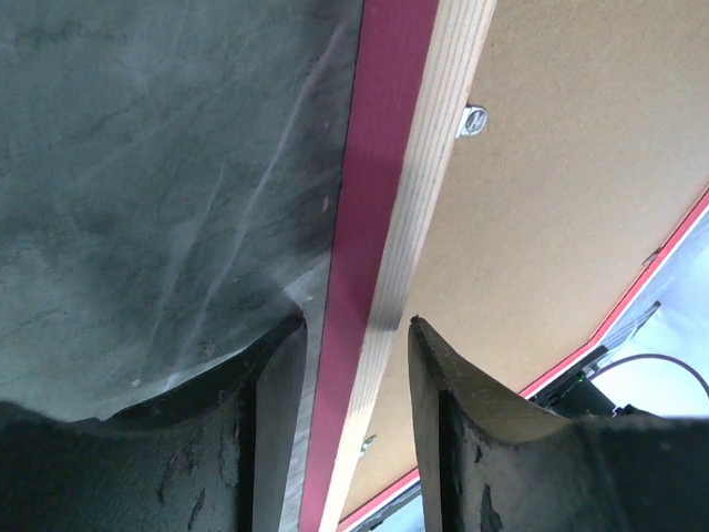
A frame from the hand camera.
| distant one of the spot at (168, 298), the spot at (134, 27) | The spot at (168, 298). |
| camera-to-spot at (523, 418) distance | 7.1 cm. |
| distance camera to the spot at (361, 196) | 11.8 cm. |
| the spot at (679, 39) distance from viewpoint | 17.4 cm. |
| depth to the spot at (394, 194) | 11.0 cm. |
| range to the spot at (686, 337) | 74.1 cm. |
